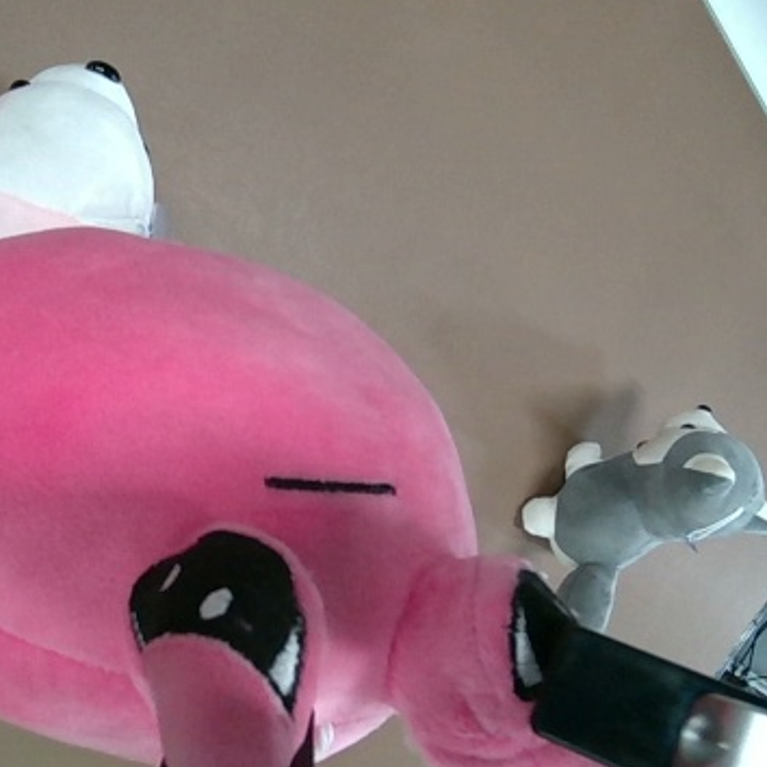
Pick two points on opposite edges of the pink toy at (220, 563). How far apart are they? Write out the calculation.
Physical size ≈ 10.8 cm
Endpoints: (85, 744), (385, 345)
Apparent size = √((385 - 85)² + (744 - 345)²) = 499 px
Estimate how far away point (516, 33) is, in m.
0.626
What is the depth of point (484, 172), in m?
0.657
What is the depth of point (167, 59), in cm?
51.8
